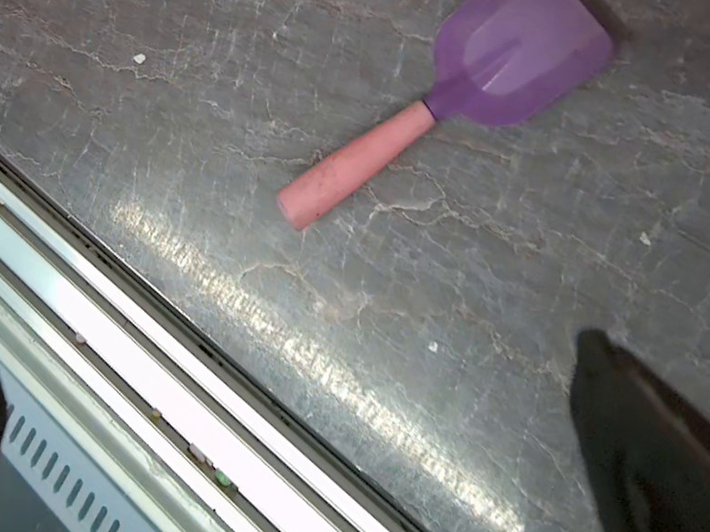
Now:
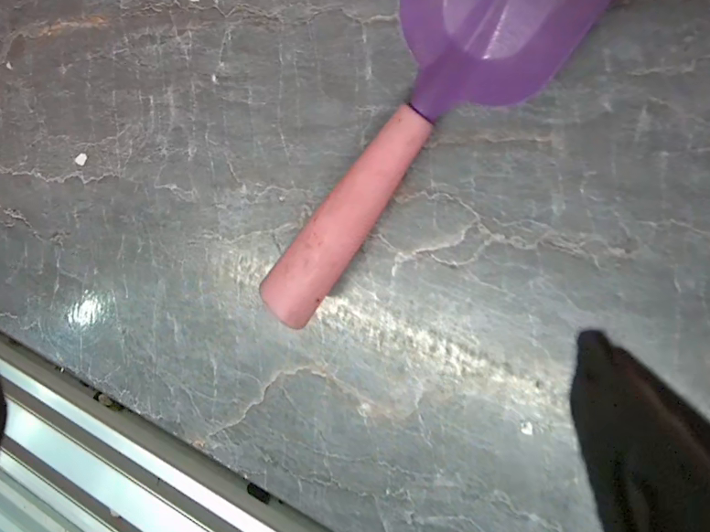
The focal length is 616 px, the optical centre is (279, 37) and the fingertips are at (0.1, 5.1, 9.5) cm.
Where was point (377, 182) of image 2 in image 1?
[387, 147]
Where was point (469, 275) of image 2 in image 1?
[425, 233]
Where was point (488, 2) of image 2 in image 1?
[499, 53]
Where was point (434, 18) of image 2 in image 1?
[457, 50]
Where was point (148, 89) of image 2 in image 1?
[216, 24]
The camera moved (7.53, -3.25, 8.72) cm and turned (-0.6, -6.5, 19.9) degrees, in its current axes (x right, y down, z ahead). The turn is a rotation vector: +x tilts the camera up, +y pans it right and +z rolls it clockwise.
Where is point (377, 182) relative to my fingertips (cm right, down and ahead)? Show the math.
In image 1: (387, 147)
Lens distortion: small
With the camera's turn undone = (387, 147) rotated by (0.6, 6.5, -19.9) degrees = (490, 87)
Parallax in x = 490 - 377 = 113 px
Pixels from centre = 490 - 279 = 211 px
Depth = (focal length · move right - pixels from centre · move ahead) / parallax = (616 · 7.53 - 211 · 8.72) / 113 = (4638.48 - 1839.92) / 113 = 2798.56 / 113 = 24.8 cm
Right of the camera ≈ 4.0 cm
Down from the camera ≈ 5.5 cm
From the fingertips = (right, down, depth) - fingertips = (4.0, 5.5, 24.8) - (0.1, 5.1, 9.5) = (3.9, 0.4, 15.3) cm
Between the fingers? no
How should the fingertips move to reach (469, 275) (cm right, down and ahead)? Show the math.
In image 1: (425, 233)
Lens distortion: small
With the camera's turn undone = (425, 233) rotated by (0.6, 6.5, -19.9) degrees = (559, 158)
Parallax in y = 158 - 275 = -117 px
Pixels from centre = 158 - 37 = 121 px
Depth = (focal length · move down - pixels from centre · move ahead) / parallax = (616 · (-3.25) - 121 · 8.72) / (-117) = (-2002 - 1055.12) / (-117) = -3057.12 / (-117) = 26.1 cm
Right of the camera ≈ 8.1 cm
Down from the camera ≈ 9.5 cm
From the fingertips = (right, down, depth) - fingertips = (8.1, 9.5, 26.1) - (0.1, 5.1, 9.5) = (8.0, 4.4, 16.6) cm
Between the fingers? no
